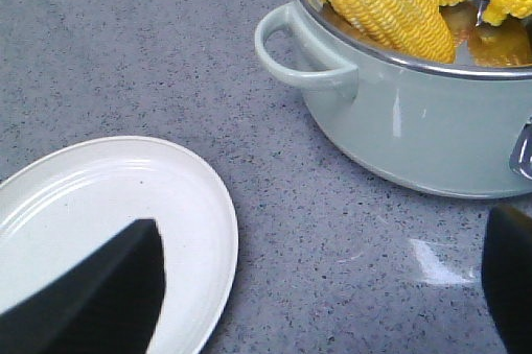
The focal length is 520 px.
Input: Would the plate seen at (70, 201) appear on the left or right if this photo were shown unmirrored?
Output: left
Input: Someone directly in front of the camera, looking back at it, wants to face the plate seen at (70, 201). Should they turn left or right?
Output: right
